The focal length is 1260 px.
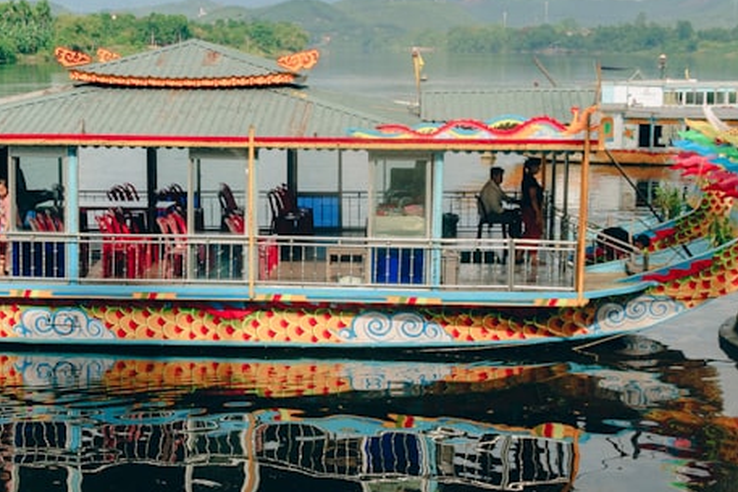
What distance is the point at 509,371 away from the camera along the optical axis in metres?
15.9

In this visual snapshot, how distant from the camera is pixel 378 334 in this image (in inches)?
615

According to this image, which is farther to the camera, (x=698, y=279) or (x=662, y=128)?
(x=662, y=128)

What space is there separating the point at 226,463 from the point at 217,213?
887 cm

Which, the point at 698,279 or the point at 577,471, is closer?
the point at 577,471

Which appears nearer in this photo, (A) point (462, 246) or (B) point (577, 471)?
(B) point (577, 471)

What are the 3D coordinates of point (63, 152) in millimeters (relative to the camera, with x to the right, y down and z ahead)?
(-3842, -1184, 15599)

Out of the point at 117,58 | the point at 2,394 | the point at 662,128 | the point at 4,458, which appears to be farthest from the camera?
the point at 662,128

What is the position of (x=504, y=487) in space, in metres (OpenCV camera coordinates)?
(1.25, 2.26, 11.81)

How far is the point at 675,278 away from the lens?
51.8 ft

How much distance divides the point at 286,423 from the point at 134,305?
120 inches

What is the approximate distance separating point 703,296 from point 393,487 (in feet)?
19.0

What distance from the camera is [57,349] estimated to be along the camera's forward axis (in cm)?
1627

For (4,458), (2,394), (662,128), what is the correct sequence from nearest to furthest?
(4,458)
(2,394)
(662,128)

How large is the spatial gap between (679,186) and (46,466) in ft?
82.3

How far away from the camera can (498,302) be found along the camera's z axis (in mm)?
15297

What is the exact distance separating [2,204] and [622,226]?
8.54m

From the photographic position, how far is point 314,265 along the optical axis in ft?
52.5

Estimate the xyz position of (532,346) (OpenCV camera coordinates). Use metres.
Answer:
(2.06, 1.28, 16.30)

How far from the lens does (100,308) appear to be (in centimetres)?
1559

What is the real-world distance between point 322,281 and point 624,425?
162 inches

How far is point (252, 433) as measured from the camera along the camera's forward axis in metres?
13.2

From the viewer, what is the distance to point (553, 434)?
13.5 m
